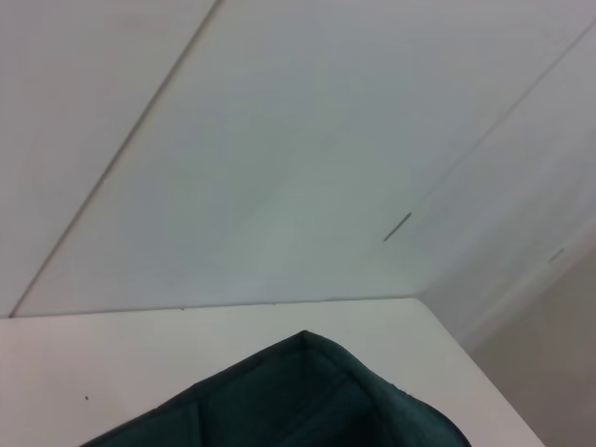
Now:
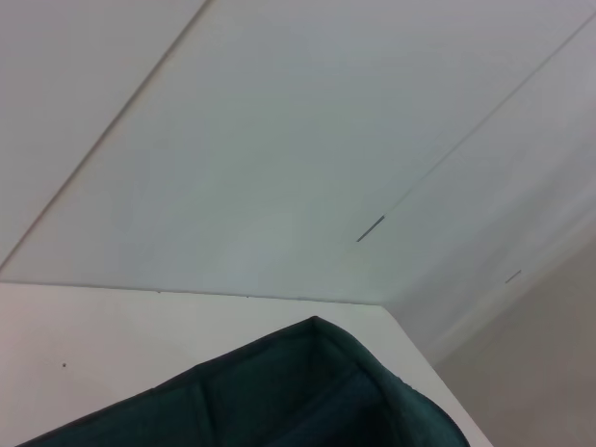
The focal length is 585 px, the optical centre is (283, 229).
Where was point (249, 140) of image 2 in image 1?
[260, 157]
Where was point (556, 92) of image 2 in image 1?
[587, 74]
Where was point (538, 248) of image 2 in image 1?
[577, 225]
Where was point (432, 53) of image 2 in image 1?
[449, 51]
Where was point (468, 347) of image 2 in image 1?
[508, 326]
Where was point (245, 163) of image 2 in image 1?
[257, 180]
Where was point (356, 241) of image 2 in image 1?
[382, 240]
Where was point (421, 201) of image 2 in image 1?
[448, 195]
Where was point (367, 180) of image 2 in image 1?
[388, 182]
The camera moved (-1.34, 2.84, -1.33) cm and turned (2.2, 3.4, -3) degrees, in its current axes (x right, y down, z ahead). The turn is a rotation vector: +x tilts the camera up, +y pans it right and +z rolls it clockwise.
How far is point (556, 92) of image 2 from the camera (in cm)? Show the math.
In image 1: (587, 74)
Lens distortion: small
Corrected for the turn = (587, 74) rotated by (-2.2, -3.4, 3) degrees = (549, 116)
Parallax in y = 116 - 92 = 24 px
Pixels from centre = 116 - 229 = -113 px
Depth = (focal length * move down - pixels from centre * move ahead) / parallax = (585 * 2.84 - (-113) * (-1.33)) / 24 = (1661.4 - 150.29) / 24 = 1511.11 / 24 = 63.0 cm
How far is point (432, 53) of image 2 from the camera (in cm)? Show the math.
In image 1: (449, 51)
Lens distortion: small
Corrected for the turn = (449, 51) rotated by (-2.2, -3.4, 3) degrees = (419, 86)
Parallax in y = 86 - 53 = 33 px
Pixels from centre = 86 - 229 = -143 px
Depth = (focal length * move down - pixels from centre * move ahead) / parallax = (585 * 2.84 - (-143) * (-1.33)) / 33 = (1661.4 - 190.19) / 33 = 1471.21 / 33 = 44.6 cm
